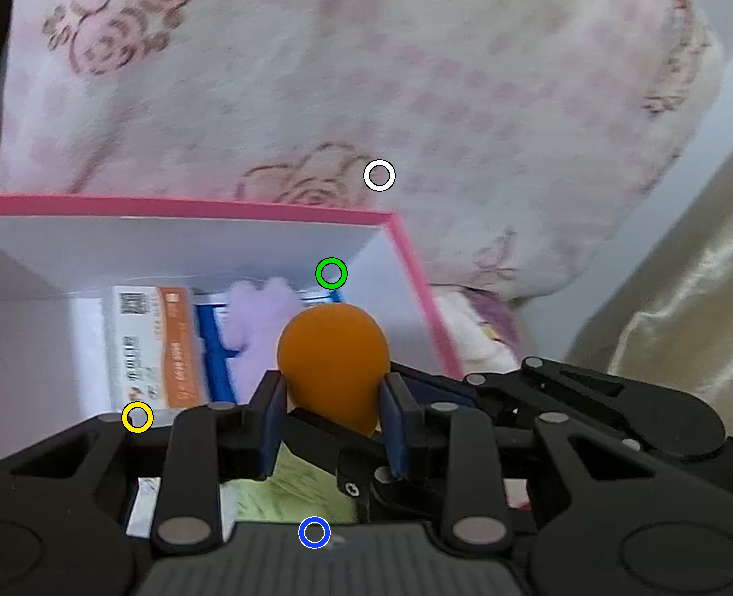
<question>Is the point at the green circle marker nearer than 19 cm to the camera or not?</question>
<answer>no</answer>
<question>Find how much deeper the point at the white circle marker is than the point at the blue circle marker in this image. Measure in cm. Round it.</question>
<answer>approx. 27 cm</answer>
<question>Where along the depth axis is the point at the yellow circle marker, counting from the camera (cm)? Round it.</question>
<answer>approx. 26 cm</answer>
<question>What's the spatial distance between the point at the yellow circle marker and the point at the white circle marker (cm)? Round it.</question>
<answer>approx. 22 cm</answer>
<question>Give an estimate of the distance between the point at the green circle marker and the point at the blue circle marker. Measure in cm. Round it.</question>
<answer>approx. 32 cm</answer>
